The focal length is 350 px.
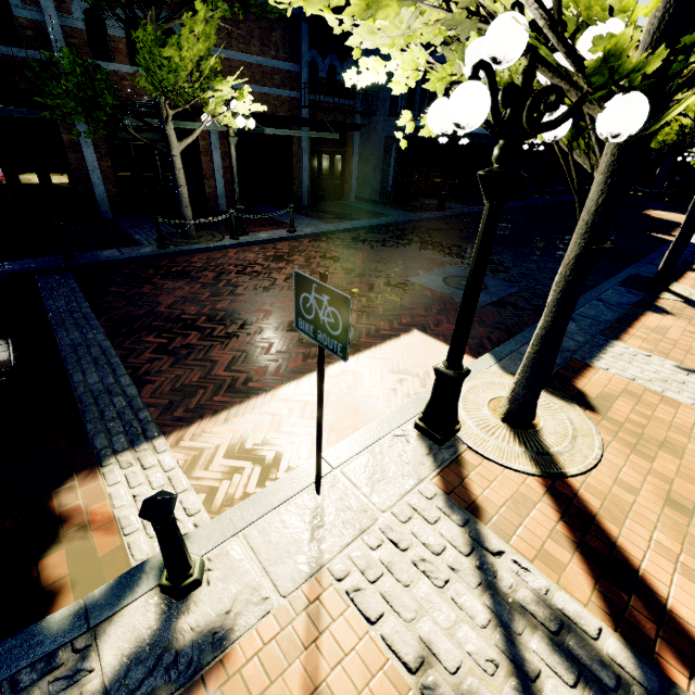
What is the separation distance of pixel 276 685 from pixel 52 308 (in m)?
6.86

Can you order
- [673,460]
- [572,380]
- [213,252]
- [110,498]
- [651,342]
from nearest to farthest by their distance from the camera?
[110,498] → [673,460] → [572,380] → [651,342] → [213,252]

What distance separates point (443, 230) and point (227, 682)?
46.7 feet

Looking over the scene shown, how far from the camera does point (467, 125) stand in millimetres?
2033

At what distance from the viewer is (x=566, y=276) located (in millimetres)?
2975

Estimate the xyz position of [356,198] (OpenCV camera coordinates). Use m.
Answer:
(0.51, -8.23, 19.16)

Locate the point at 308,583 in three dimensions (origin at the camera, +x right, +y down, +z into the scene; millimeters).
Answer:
(-280, 1716, 2525)

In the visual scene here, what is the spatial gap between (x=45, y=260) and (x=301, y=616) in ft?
30.7

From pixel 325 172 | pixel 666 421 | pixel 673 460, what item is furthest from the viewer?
pixel 325 172

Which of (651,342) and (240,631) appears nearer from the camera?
(240,631)

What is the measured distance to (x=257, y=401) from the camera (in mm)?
4391

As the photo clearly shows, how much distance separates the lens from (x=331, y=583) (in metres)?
2.54

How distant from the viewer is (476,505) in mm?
3168

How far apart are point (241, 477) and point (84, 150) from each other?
40.2 ft

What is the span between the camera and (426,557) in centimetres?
271

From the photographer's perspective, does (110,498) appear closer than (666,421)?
Yes

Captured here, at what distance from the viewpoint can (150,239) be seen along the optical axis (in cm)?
978

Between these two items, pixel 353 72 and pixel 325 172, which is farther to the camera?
pixel 325 172

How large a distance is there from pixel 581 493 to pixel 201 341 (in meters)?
5.29

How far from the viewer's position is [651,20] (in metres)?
1.97

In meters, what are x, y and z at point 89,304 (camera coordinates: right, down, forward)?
(-4.76, -0.79, 6.41)

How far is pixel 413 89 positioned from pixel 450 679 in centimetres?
2063

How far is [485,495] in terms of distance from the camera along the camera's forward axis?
326 cm
